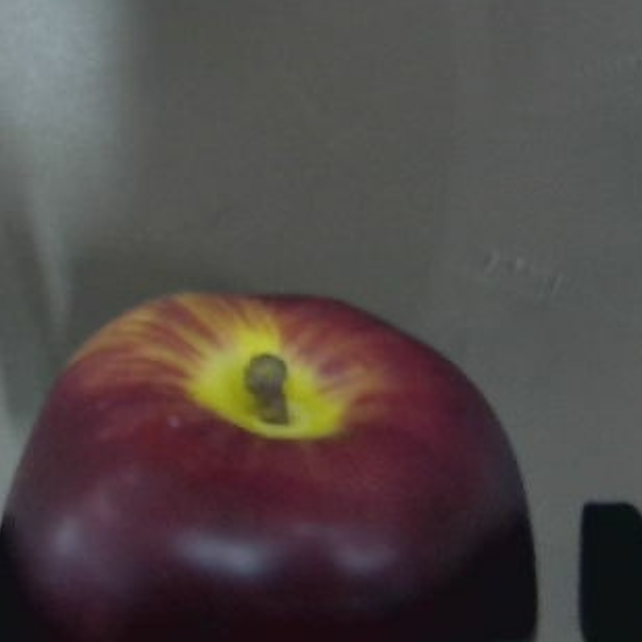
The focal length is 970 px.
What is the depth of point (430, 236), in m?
0.172
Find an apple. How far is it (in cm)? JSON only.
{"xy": [263, 488], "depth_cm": 13.0}
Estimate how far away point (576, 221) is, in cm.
17.2
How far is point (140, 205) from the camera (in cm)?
16.8
